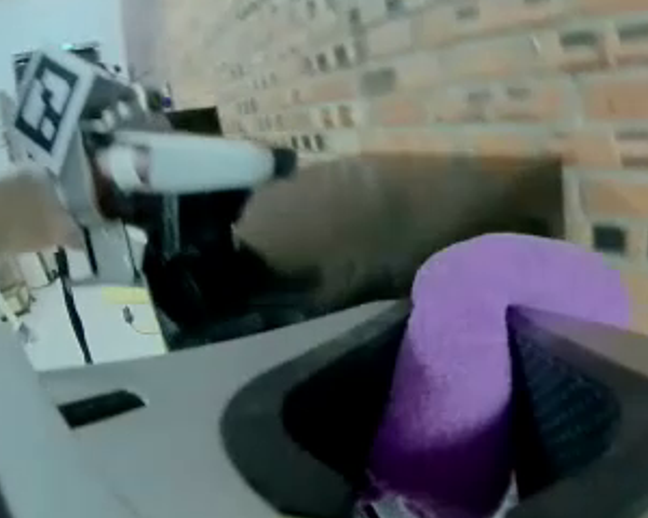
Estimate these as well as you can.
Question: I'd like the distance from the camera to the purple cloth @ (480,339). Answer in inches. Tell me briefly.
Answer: It's roughly 3.8 in from the lens.

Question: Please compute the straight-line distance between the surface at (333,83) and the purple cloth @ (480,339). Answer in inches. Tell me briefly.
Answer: Somewhere around 26.0 in.

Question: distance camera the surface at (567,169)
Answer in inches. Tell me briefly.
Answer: It's 12.5 in away.

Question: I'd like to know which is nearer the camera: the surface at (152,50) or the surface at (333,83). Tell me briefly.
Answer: The surface at (333,83), it seems.

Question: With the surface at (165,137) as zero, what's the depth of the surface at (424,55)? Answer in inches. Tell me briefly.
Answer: Estimated 8.7 in.

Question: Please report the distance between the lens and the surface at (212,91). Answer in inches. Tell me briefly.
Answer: 53.3 in.

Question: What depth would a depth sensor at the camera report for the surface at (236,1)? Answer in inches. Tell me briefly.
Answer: Maybe 34.5 in.

